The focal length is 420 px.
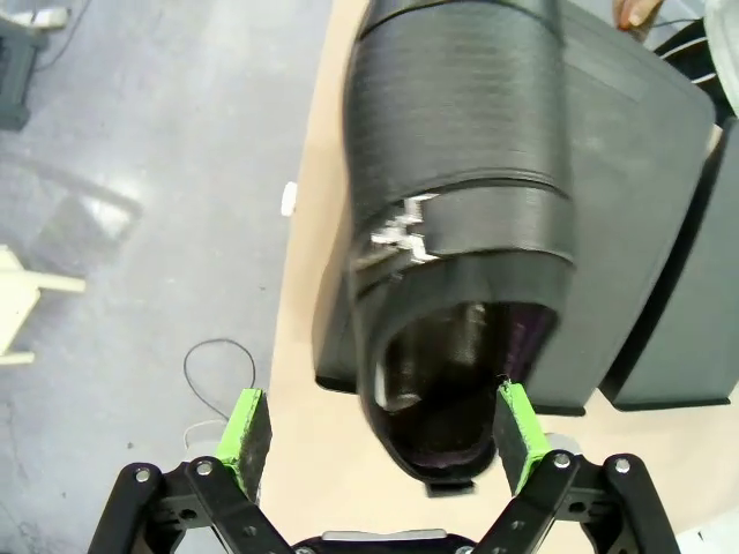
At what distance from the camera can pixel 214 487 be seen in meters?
0.09

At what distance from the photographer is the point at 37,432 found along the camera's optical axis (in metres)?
1.16

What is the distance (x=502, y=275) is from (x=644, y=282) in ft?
0.62

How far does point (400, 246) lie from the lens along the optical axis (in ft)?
0.46

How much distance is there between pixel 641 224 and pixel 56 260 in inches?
57.23

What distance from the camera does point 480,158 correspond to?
0.13 meters

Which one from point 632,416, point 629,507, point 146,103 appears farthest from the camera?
point 146,103

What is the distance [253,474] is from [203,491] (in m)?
0.03

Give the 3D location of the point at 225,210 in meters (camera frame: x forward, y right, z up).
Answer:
(1.121, -0.404, 0.200)

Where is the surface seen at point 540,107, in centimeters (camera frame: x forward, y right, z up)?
(13.7, 6.4, 6.5)

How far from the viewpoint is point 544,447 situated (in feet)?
0.32

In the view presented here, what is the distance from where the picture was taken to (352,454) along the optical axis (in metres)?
0.34

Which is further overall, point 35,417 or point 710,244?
point 35,417

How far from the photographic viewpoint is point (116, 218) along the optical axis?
108.1 centimetres

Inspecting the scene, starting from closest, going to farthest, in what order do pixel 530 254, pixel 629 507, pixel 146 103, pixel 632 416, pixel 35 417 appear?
pixel 629 507 < pixel 530 254 < pixel 632 416 < pixel 146 103 < pixel 35 417

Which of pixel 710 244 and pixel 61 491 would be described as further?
pixel 61 491

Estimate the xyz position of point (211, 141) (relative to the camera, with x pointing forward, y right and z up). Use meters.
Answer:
(1.078, -0.444, 0.396)

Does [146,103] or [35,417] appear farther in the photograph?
[35,417]

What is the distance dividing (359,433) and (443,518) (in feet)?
0.46

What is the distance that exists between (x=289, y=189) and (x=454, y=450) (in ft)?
3.42

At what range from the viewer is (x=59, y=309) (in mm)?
1103

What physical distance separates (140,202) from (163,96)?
0.32 metres

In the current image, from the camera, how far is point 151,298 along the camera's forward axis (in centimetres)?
113.8
